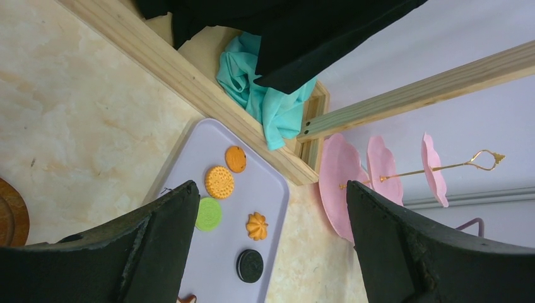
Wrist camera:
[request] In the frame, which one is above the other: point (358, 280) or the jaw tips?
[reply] the jaw tips
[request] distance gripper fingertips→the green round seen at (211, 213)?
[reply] about 250 millimetres
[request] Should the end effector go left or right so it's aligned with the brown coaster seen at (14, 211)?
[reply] left
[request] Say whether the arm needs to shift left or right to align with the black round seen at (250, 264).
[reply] left
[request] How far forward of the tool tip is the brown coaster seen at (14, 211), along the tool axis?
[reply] about 27 millimetres
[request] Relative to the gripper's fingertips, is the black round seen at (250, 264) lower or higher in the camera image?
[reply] lower
